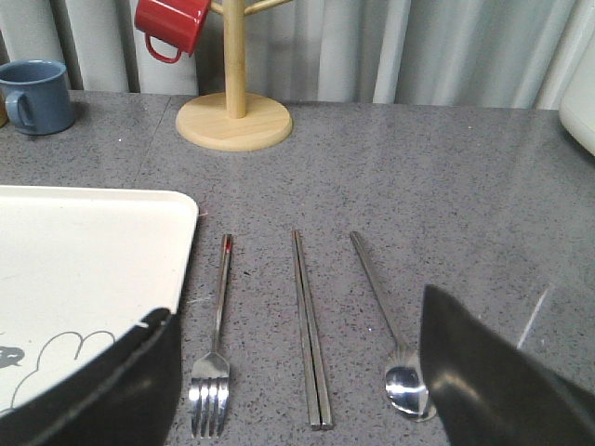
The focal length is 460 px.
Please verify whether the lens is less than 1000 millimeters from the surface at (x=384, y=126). yep
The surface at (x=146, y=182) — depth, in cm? 48.1
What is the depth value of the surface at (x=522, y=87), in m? 0.693
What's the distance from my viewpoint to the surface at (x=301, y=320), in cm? 34.9
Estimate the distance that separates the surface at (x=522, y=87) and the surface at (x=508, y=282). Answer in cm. 41.8
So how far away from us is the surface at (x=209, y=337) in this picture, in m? 0.332
